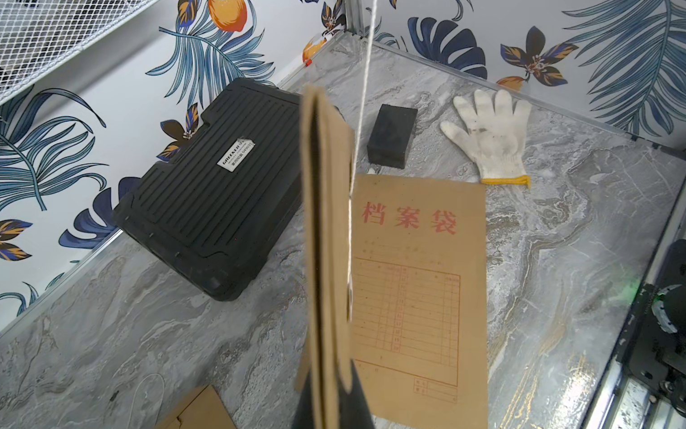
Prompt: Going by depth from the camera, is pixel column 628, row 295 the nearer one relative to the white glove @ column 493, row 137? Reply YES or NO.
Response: YES.

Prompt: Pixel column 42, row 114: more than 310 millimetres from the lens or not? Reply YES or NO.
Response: YES.

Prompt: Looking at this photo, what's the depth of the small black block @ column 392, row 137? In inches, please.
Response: About 21.5 inches.

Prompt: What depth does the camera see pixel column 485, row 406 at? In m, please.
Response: About 0.375 metres.

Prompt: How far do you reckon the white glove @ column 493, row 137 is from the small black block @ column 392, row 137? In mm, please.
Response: About 182 millimetres.

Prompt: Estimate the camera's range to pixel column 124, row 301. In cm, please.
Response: About 50.1 centimetres.

